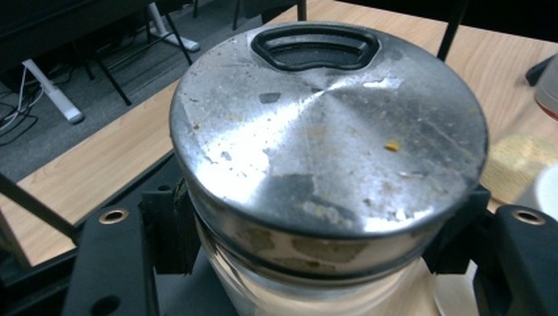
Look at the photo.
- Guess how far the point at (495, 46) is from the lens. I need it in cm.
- 40.5 centimeters
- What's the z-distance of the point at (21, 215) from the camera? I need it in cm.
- 31.8 centimeters
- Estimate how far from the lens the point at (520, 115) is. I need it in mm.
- 306 millimeters
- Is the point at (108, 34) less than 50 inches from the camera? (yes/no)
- no
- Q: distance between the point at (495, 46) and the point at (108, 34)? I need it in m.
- 2.356 meters
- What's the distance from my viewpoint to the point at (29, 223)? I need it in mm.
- 309 millimeters
